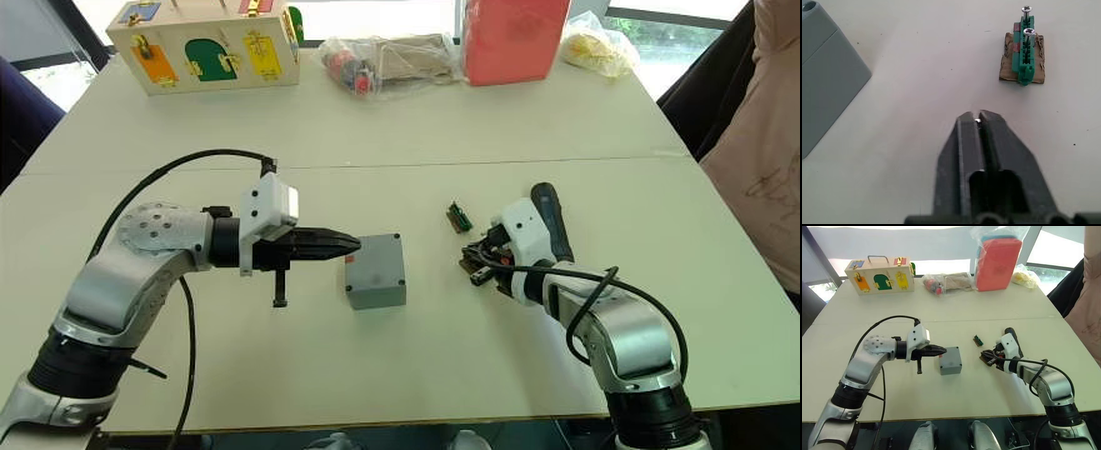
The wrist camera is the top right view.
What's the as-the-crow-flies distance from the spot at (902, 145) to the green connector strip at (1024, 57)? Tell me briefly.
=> approx 8.6 centimeters
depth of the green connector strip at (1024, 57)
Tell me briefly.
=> 11.8 centimeters, roughly.
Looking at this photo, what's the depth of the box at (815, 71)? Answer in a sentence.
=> It's 11.1 centimeters away.
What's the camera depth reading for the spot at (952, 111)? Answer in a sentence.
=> I'd say 12.2 centimeters.
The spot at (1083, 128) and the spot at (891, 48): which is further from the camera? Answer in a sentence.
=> That would be the spot at (891, 48).
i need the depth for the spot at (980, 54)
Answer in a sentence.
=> The spot at (980, 54) sits about 13.7 centimeters away.
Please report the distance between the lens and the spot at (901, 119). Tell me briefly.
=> 12.5 centimeters.
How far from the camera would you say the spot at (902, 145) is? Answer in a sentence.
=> It's about 11.7 centimeters away.
